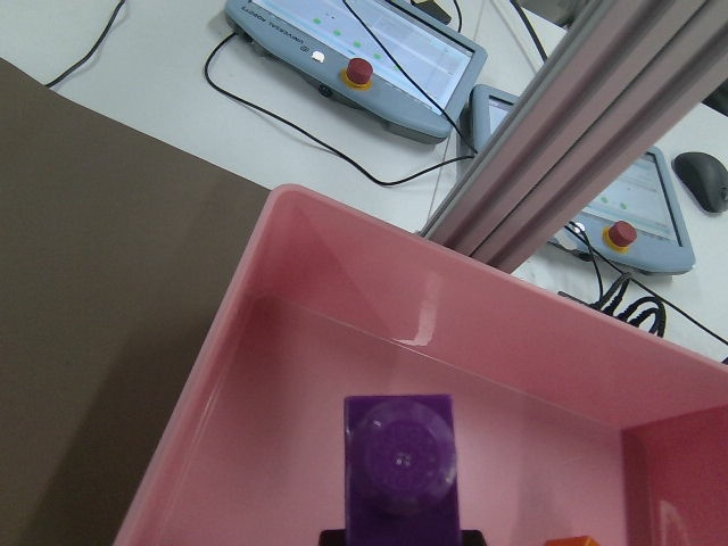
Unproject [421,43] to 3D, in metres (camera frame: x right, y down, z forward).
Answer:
(0.075, -0.307, 0.700)

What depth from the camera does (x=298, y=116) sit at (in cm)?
60.1

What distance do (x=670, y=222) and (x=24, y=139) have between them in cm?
70.7

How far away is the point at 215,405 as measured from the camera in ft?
0.987

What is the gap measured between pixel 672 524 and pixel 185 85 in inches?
22.89

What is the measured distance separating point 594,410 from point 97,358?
0.326m

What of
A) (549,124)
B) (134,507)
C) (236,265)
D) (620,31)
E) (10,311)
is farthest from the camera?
(236,265)

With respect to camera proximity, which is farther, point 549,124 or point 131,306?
point 131,306

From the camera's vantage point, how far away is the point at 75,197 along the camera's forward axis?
34.2cm

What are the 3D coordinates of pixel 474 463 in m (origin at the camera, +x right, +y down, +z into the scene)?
(0.070, 0.119, 0.337)

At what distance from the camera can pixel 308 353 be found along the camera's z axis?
1.105 ft

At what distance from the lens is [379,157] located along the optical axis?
2.005 feet

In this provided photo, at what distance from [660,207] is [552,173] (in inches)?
19.73

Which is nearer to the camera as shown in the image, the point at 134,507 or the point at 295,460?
the point at 134,507

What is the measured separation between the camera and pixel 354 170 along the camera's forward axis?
589mm

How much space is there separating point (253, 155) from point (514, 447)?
1.239 feet

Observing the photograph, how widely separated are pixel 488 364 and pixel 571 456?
0.086 m

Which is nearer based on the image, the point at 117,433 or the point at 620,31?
the point at 620,31

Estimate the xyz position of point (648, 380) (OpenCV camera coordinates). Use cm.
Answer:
(18.0, 6.6, 33.5)

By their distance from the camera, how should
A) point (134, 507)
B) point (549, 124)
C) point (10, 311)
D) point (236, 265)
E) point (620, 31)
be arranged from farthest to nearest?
point (236, 265), point (10, 311), point (549, 124), point (620, 31), point (134, 507)

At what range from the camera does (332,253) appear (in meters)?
0.304

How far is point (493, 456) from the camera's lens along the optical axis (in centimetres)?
34.4

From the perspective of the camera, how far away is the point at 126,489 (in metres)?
0.270
